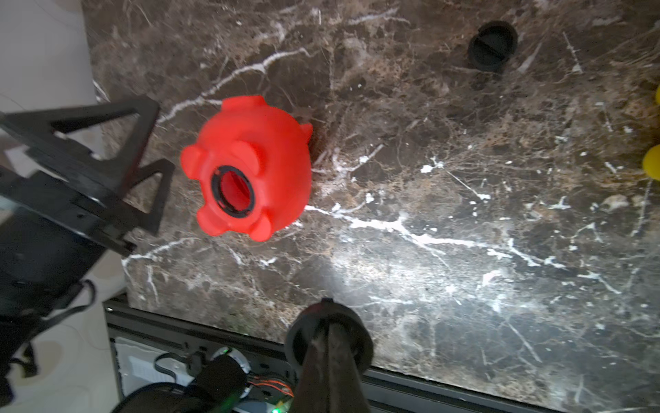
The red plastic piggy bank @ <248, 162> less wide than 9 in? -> yes
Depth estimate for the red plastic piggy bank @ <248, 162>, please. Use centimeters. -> Relative to the camera, the red plastic piggy bank @ <248, 162> sits at a depth of 17.2 cm.
